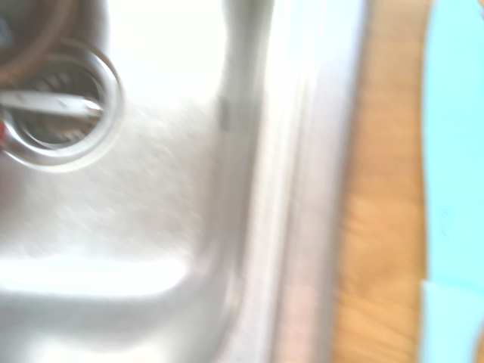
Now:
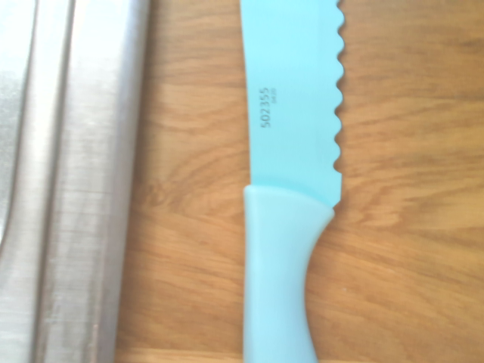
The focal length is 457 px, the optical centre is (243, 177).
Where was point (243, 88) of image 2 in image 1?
[419, 203]
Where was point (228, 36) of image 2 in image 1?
[406, 159]
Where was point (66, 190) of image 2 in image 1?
[289, 283]
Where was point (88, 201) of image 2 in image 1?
[306, 293]
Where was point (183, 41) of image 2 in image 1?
[369, 162]
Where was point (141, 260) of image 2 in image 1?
[333, 334]
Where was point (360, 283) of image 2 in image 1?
out of view
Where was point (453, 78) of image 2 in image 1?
out of view
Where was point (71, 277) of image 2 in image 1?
[293, 351]
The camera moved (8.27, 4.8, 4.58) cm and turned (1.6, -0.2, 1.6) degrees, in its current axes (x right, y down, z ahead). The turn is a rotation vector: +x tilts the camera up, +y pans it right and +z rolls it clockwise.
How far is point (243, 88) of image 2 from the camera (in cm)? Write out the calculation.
Match in image 1: (419, 203)
Lens distortion: small
Corrected for the turn = (419, 203) rotated by (-1.6, 0.2, -1.6) degrees = (422, 211)
Disparity in x = 422 − 243 = 179 px
Pixels from centre = 422 − 243 = 179 px
Depth = (focal length × move right − pixels from centre × move ahead) ÷ disparity = (457 × 8.27 − 179 × 4.58) ÷ 179 = (3779.39 − 819.82) ÷ 179 = 2959.57 ÷ 179 = 16.5 cm
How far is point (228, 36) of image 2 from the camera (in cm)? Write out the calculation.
Match in image 1: (406, 159)
Lens distortion: small
Corrected for the turn = (406, 159) rotated by (-1.6, 0.2, -1.6) degrees = (407, 167)
Disparity in x = 407 − 228 = 179 px
Pixels from centre = 407 − 243 = 164 px
Depth = (focal length × move right − pixels from centre × move ahead) ÷ disparity = (457 × 8.27 − 164 × 4.58) ÷ 179 = (3779.39 − 751.12) ÷ 179 = 3028.27 ÷ 179 = 16.9 cm
